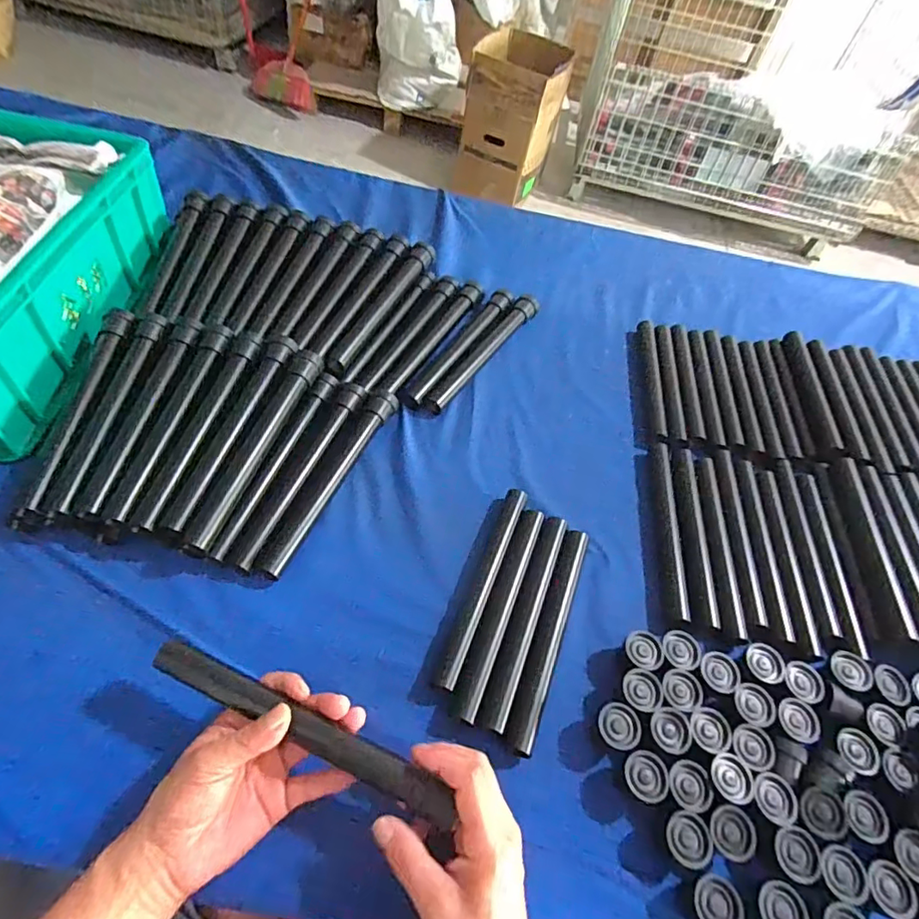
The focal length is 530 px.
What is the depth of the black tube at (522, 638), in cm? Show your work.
Endpoints: (558, 518), (488, 729)
Physical size ≈ 21.4 cm
Size in pixels = √((558 − 488)² + (729 − 518)²) = 222 px
Distance from the camera = focal length × physical size / size in pixels = 530 × 21.4 / 222 = 51.1 cm
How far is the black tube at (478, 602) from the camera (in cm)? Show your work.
Endpoints: (517, 490), (438, 687)
Physical size ≈ 21.0 cm
Size in pixels = √((517 − 438)² + (687 − 490)²) = 212 px
Distance from the camera = focal length × physical size / size in pixels = 530 × 21.0 / 212 = 52.5 cm
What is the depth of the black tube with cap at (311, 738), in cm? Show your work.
Endpoints: (161, 645), (458, 816)
Physical size ≈ 25.2 cm
Size in pixels = √((458 − 161)² + (816 − 645)²) = 343 px
Distance from the camera = focal length × physical size / size in pixels = 530 × 25.2 / 343 = 38.9 cm
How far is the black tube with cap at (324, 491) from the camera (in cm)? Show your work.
Endpoints: (388, 392), (261, 574)
Physical size ≈ 23.6 cm
Size in pixels = √((388 − 261)² + (574 − 392)²) = 222 px
Distance from the camera = focal length × physical size / size in pixels = 530 × 23.6 / 222 = 56.3 cm
